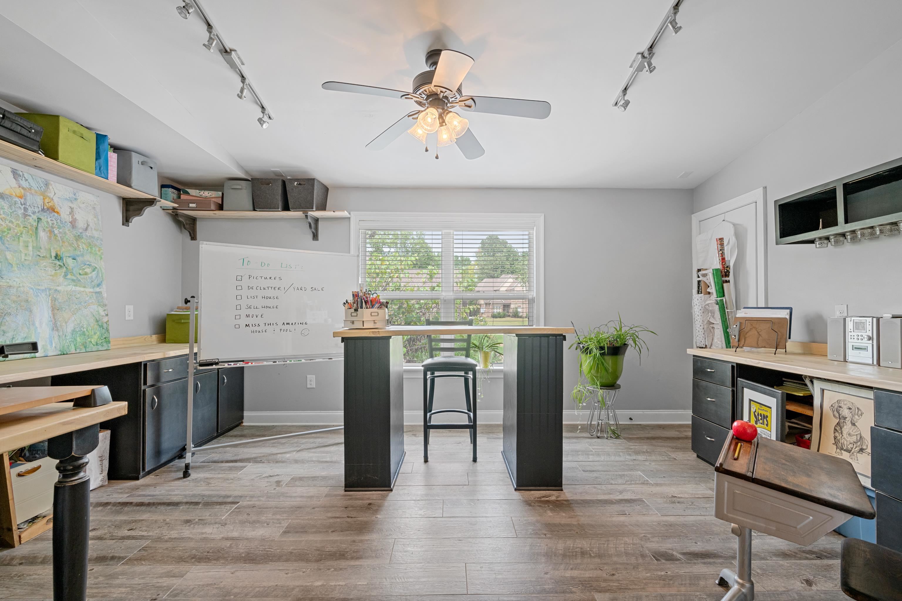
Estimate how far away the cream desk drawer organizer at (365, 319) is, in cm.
254.5
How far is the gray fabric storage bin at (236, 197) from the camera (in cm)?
378.3
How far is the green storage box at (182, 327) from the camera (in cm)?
356.1
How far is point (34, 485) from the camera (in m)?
2.08
